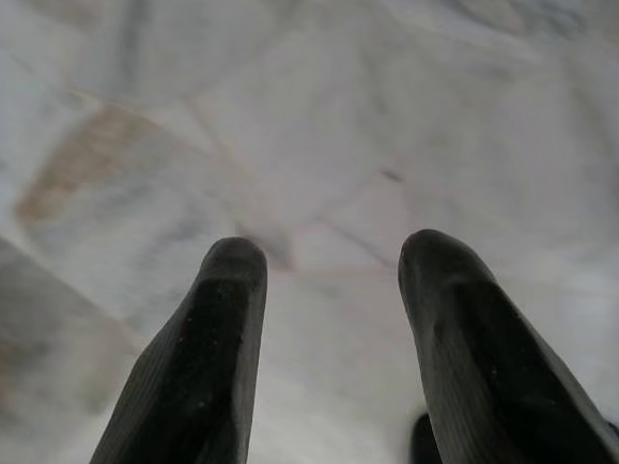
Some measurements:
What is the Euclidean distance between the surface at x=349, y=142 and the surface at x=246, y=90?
Approx. 224 millimeters.
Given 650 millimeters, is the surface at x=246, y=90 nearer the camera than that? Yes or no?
No.
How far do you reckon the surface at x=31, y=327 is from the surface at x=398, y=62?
Approx. 875 millimeters.
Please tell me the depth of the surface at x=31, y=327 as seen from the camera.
Approx. 828 millimeters.
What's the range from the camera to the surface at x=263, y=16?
Approx. 862 millimeters.
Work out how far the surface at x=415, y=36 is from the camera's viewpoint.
Approx. 849 millimeters.
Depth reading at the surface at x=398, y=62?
Approx. 842 millimeters.
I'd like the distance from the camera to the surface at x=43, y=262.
Approx. 830 millimeters.
